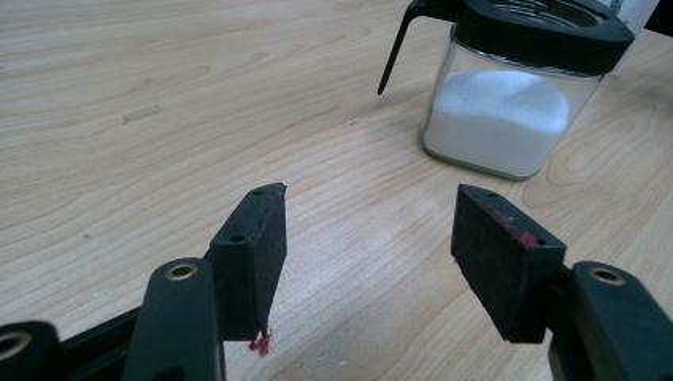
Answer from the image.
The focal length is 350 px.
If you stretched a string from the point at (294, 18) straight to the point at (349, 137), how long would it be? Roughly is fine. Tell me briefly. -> Somewhere around 20 centimetres.
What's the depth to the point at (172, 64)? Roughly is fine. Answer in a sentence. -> It's 26 centimetres away.
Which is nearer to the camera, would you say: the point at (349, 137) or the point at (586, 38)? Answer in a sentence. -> The point at (586, 38) sits closer.
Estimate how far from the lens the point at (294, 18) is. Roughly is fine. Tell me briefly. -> Roughly 34 centimetres.
